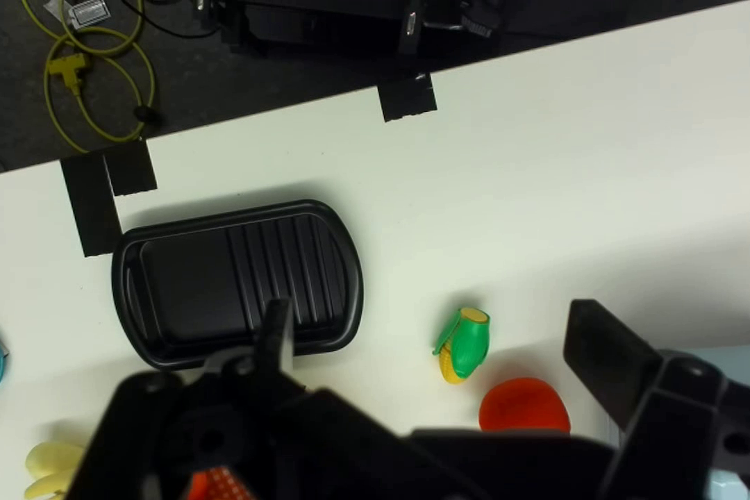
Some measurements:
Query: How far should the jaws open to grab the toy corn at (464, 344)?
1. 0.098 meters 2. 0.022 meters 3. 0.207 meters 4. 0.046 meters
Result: 4
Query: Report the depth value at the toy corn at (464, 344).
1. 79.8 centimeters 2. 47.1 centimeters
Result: 2
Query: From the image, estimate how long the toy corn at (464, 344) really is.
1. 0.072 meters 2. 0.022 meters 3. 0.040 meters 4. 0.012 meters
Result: 1
